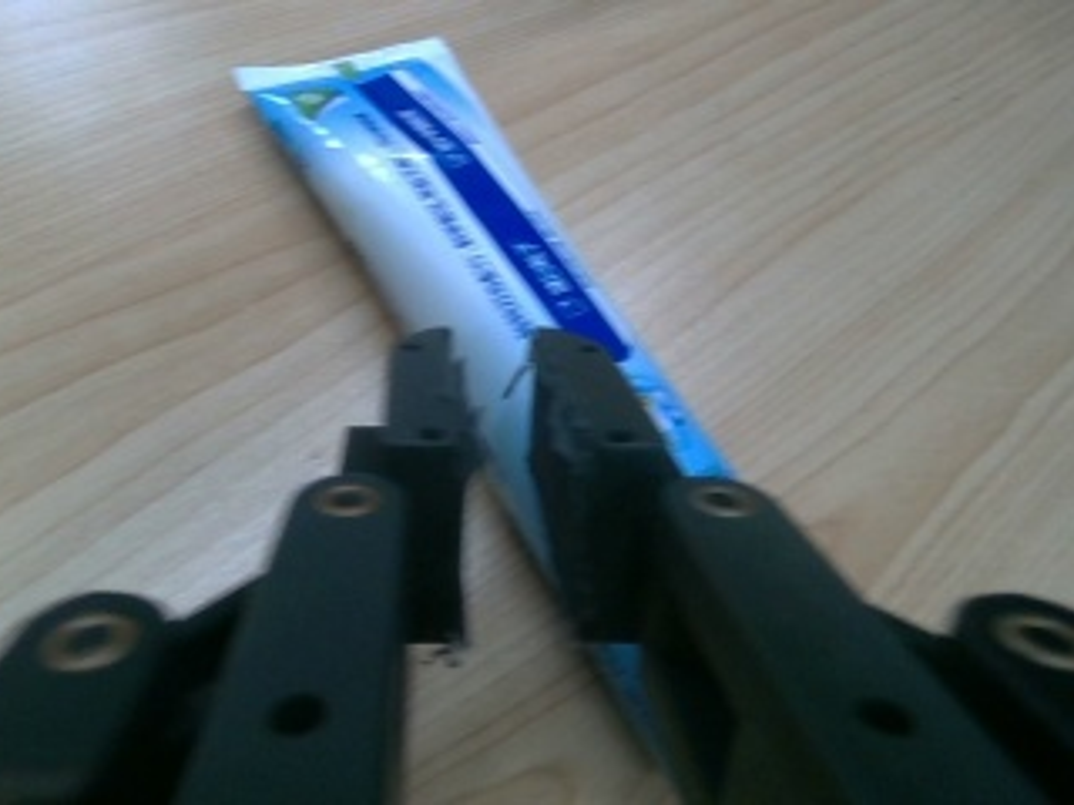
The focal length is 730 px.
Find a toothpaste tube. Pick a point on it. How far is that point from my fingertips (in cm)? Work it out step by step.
Where the fingertips would meet: pixel (511, 415), depth ~ 11.2 cm
Toothpaste tube: pixel (380, 122), depth ~ 17.2 cm
Forward = object depth - fingertip depth = 17.2 - 11.2 = 6.0 cm
Right of the fingertips ~ -2.5 cm
Down from the fingertips ~ -6.8 cm
Distance = sqrt(forward**2 + right**2 + down**2) = sqrt(6.0**2 + (-2.5)**2 + (-6.8)**2) = 9.4 cm
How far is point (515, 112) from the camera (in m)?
0.21
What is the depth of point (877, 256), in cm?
19.7
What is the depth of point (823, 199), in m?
0.20
